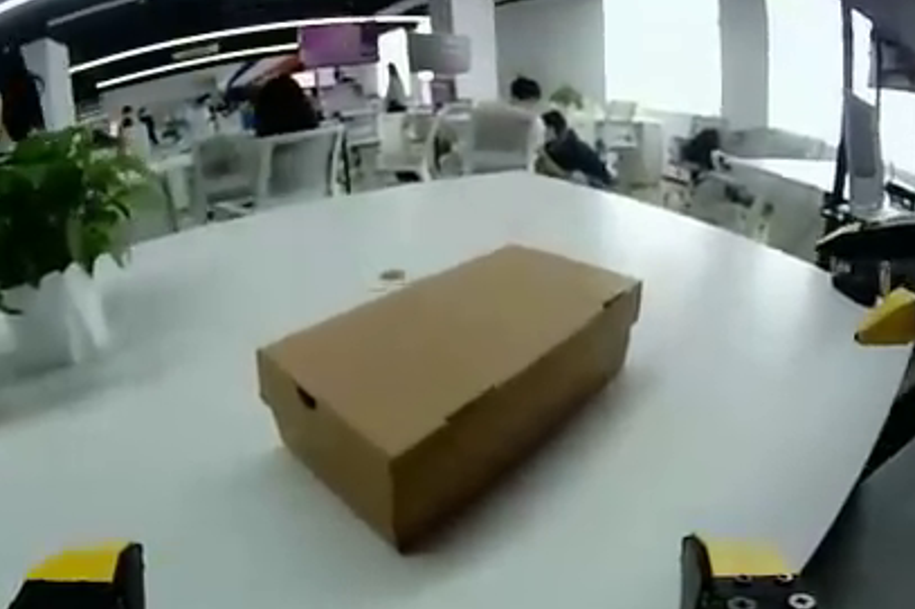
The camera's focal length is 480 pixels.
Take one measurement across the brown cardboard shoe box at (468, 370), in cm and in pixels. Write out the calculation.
True span: about 16.1 cm
Endpoints: (401, 289), (531, 447)
Span in pixels = sqrt((531 - 401)^2 + (447 - 289)^2) = 205 px
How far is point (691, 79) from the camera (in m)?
3.80
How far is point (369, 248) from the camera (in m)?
0.79
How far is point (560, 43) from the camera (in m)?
5.08
